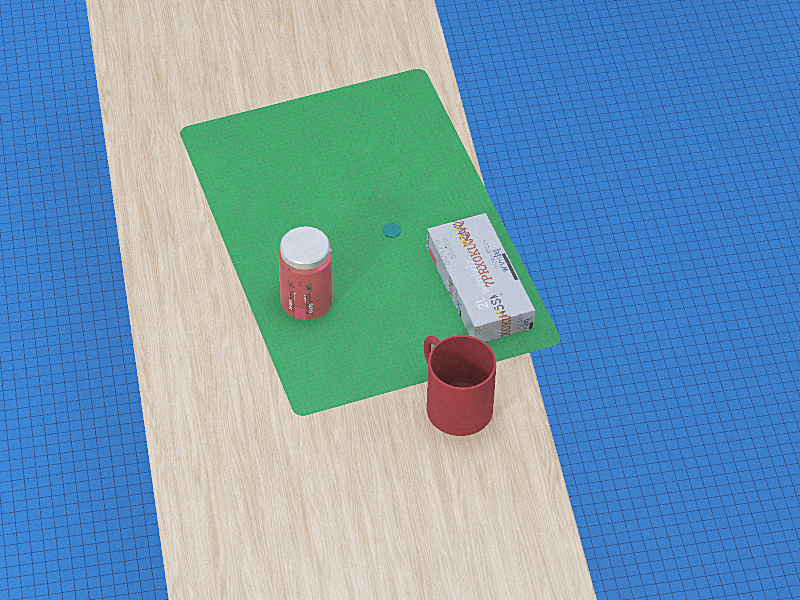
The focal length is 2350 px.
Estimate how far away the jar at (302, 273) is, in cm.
316.3
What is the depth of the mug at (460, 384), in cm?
310.2
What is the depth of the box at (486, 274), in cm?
324.9
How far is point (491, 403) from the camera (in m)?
3.085
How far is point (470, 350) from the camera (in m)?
3.092
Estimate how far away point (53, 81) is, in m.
4.385
